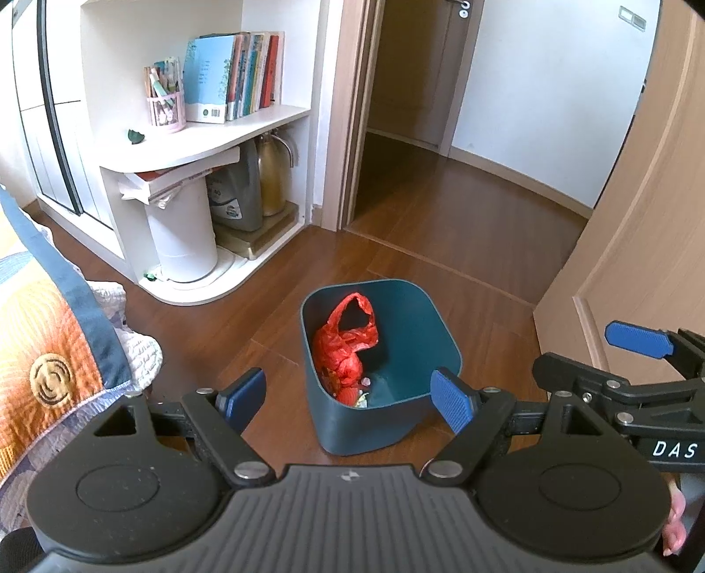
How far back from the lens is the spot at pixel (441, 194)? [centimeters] It's roughly 165.8 cm from the lens.
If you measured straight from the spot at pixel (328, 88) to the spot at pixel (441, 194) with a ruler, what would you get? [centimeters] 83.2 cm or so.
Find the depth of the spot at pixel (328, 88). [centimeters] About 110.3 cm.
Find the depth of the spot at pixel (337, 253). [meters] Approximately 1.174 m.
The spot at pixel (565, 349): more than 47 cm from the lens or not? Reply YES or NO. YES.
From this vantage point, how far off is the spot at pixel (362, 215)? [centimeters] The spot at pixel (362, 215) sits about 136.9 cm away.
